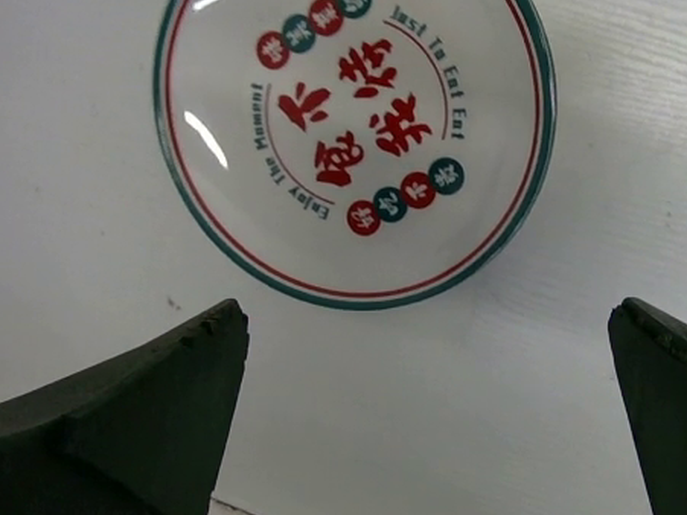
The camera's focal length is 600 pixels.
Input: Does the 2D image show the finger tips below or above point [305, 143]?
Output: below
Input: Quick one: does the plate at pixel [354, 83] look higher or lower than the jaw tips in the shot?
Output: higher
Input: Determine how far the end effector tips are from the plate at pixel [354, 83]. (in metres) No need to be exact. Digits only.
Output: 0.14
